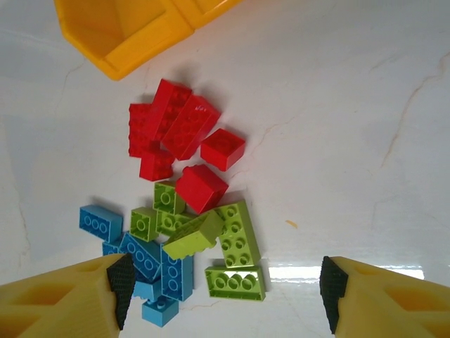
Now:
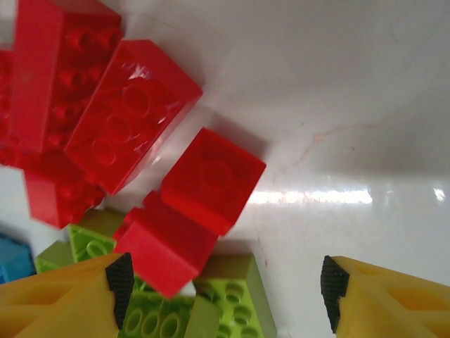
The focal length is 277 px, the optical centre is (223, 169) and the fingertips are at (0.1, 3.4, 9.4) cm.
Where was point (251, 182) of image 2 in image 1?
[237, 145]
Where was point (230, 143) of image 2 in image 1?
[230, 133]
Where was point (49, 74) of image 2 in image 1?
[164, 108]
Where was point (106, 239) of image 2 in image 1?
[171, 188]
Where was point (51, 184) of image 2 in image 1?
[153, 155]
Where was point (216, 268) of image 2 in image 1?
[224, 203]
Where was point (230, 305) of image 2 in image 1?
[229, 221]
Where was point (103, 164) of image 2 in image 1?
[177, 146]
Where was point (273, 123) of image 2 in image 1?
[249, 126]
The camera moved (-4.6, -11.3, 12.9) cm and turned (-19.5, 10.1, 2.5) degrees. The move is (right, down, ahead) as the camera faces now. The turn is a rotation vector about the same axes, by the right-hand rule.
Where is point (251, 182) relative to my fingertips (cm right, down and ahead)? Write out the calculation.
Same point in image 1: (237, 145)
Lens distortion: small
Without the rotation = (237, 145) rotated by (19.5, -10.1, -2.5) degrees = (183, 43)
Parallax in y = 43 - 182 = -139 px
Pixels from centre = 43 - 169 = -126 px
Depth = (focal length * move down - pixels from centre * move ahead) / parallax = (277 * (-11.3) - (-126) * 12.9) / (-139) = (-3130.1 - (-1625.4)) / (-139) = -1504.7 / (-139) = 10.8 cm
Right of the camera = (x - centre x) * depth / focal length = (251 - 223) * 10.8 / 277 = 1.1 cm
Down from the camera = (y - centre y) * depth / focal length = (182 - 169) * 10.8 / 277 = 0.5 cm
From the fingertips = (right, down, depth) - fingertips = (1.1, 0.5, 10.8) - (0.1, 3.4, 9.4) = (1.0, -2.9, 1.4) cm
If I closed now, would that point be between the fingertips? no
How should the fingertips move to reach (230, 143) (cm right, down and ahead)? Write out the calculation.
Same point in image 1: (230, 133)
Lens distortion: small
Without the rotation = (230, 133) rotated by (19.5, -10.1, -2.5) degrees = (174, 28)
Parallax in y = 28 - 143 = -115 px
Pixels from centre = 28 - 169 = -141 px
Depth = (focal length * move down - pixels from centre * move ahead) / parallax = (277 * (-11.3) - (-141) * 12.9) / (-115) = (-3130.1 - (-1818.9)) / (-115) = -1311.2 / (-115) = 11.4 cm
Right of the camera = (x - centre x) * depth / focal length = (230 - 223) * 11.4 / 277 = 0.3 cm
Down from the camera = (y - centre y) * depth / focal length = (143 - 169) * 11.4 / 277 = -1.1 cm
From the fingertips = (right, down, depth) - fingertips = (0.3, -1.1, 11.4) - (0.1, 3.4, 9.4) = (0.2, -4.5, 2.0) cm
If I closed now, would that point be between the fingertips? no
